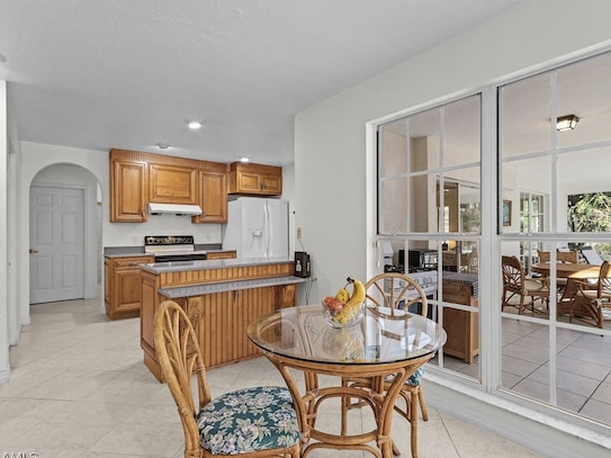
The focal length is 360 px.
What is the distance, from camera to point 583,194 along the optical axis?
1879mm

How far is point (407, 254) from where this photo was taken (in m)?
2.79

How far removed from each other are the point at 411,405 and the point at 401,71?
2.22 meters

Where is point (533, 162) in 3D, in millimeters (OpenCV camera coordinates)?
(1507, -437, 2279)

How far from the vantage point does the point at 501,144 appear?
83.4 inches

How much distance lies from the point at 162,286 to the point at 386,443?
2146 millimetres

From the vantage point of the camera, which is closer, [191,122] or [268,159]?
[191,122]

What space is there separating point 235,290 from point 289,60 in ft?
6.58

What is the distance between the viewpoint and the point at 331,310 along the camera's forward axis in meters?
1.77

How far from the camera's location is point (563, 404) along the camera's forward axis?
229 centimetres

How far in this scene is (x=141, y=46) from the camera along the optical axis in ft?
7.83

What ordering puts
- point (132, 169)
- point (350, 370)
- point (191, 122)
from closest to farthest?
1. point (350, 370)
2. point (191, 122)
3. point (132, 169)

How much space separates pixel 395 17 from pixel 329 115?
131 centimetres

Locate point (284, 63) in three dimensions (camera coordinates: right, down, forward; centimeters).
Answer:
(-15, -120, 260)

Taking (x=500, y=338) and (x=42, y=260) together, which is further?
(x=42, y=260)

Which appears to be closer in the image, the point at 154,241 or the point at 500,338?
the point at 500,338

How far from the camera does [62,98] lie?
3.30 metres

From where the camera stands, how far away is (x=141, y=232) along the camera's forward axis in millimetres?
5645

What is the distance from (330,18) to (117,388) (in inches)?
118

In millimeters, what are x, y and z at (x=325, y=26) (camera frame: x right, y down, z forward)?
(124, -1203, 2116)

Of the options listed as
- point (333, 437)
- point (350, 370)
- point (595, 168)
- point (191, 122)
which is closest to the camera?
point (350, 370)

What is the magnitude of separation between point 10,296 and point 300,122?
3387mm

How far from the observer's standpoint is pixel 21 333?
4.31 meters
